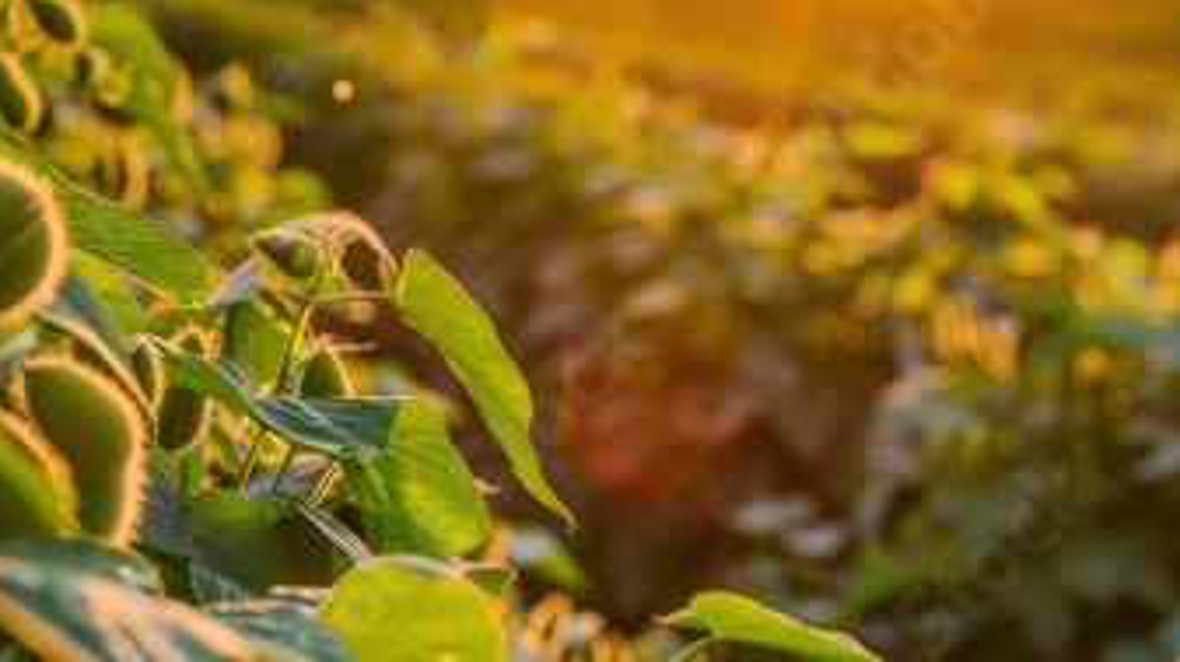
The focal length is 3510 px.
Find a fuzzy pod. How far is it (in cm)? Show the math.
Position in the image: (92, 443)
Opposite edges: (54, 359), (131, 537)
Span in the image = √((131 - 54)² + (537 - 359)²) = 194 px
True span ≈ 3.9 cm
Distance from the camera = focal length × true span / span in the image = 3510 × 3.9 / 194 = 70.6 cm
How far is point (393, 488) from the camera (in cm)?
92.8
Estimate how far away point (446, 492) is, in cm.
92.3
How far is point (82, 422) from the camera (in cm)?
69.8
